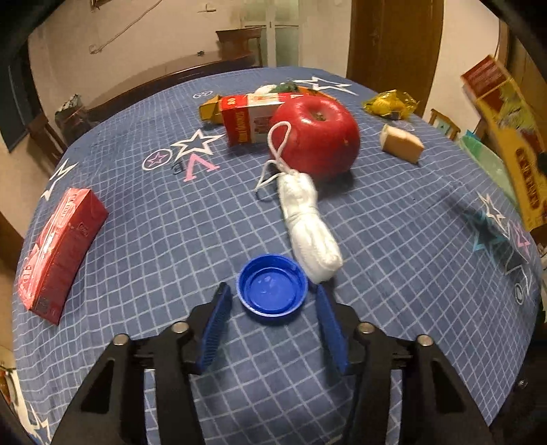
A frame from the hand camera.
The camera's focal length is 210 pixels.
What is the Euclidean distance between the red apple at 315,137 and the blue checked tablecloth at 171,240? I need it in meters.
I'd say 0.135 m.
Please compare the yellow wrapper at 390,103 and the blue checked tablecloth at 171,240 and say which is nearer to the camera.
The blue checked tablecloth.
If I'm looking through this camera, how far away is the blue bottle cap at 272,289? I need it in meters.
Estimated at 0.123 m.
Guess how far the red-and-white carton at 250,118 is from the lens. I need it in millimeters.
That's 187 mm.
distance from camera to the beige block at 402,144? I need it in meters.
Approximately 0.208 m.
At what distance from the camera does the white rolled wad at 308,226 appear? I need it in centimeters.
That's 13.1 cm.
